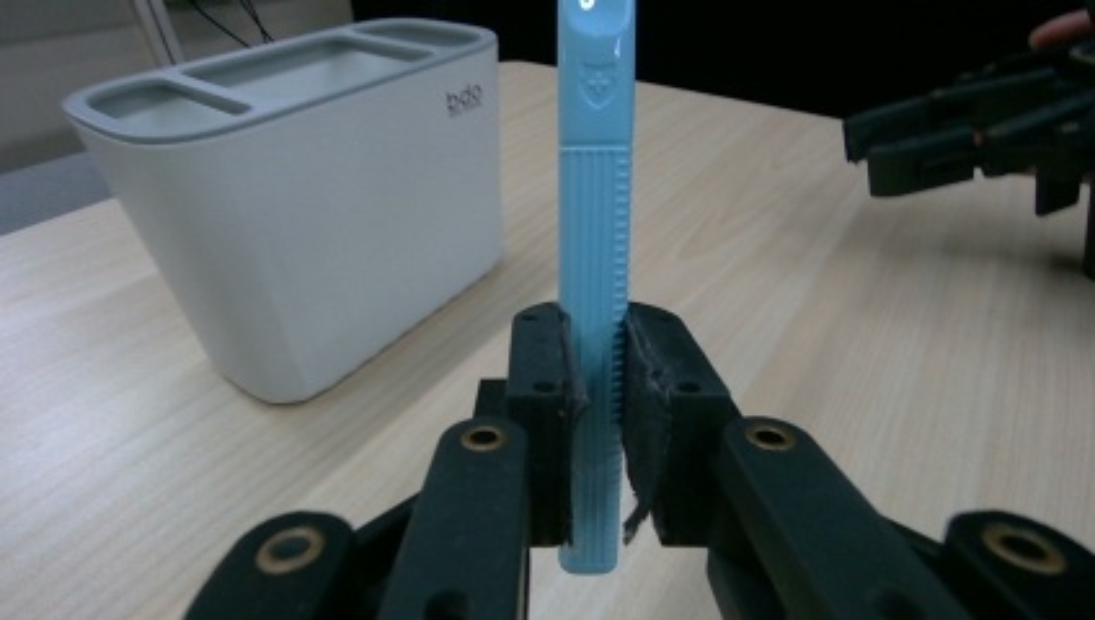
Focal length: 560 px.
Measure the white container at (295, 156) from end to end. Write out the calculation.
Physical span ≈ 13.9 cm
Opposite edges: (151, 253), (497, 171)
Span in the image = √((497 − 151)² + (253 − 171)²) = 356 px
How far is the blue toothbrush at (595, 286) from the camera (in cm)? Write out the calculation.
Physical span ≈ 1.0 cm
Opposite edges: (559, 286), (626, 286)
Span in the image = 626 − 559 = 67 px
Distance from the camera = focal length × physical span / span in the image = 560 × 1.0 / 67 = 8.4 cm
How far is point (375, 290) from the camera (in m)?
0.227
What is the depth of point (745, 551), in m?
0.067
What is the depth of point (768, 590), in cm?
6.4
